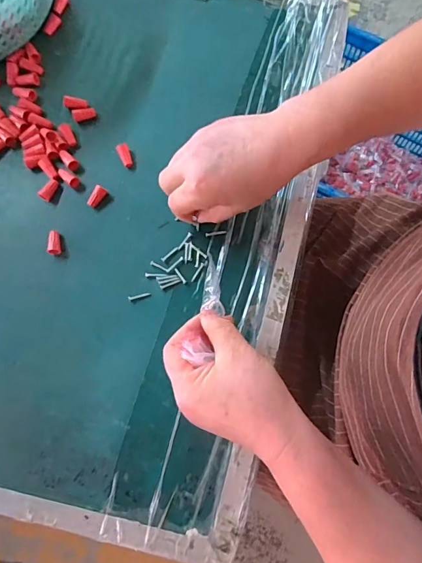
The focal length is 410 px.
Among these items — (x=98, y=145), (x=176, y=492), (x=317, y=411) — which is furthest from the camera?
(x=98, y=145)

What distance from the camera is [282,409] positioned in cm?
27.6

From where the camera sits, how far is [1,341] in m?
0.40

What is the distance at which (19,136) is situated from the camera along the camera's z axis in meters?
0.45

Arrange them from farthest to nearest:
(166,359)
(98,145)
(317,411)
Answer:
(98,145), (317,411), (166,359)

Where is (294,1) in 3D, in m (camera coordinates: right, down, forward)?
(0.097, -0.323, 0.460)

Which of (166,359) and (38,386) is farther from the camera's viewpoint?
(38,386)

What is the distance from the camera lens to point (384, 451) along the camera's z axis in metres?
0.31

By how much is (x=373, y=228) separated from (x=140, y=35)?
343mm

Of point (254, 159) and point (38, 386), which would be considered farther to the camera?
point (38, 386)

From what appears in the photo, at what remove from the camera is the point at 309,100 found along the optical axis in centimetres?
31.4

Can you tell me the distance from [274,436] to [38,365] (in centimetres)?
24.1

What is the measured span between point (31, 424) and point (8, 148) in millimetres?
282

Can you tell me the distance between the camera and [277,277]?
1.304 ft

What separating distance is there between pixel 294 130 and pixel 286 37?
20.6 centimetres

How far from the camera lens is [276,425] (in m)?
0.27

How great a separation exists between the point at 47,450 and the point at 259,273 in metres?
0.25

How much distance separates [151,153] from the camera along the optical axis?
44.0 cm

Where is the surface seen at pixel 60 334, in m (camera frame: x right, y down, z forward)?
(-0.141, 0.050, 0.402)

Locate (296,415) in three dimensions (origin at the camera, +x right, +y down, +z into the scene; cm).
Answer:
(6.0, 9.3, 27.8)

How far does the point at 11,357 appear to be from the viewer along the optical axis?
15.78 inches

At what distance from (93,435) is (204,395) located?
5.66 inches

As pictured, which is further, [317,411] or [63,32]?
[63,32]
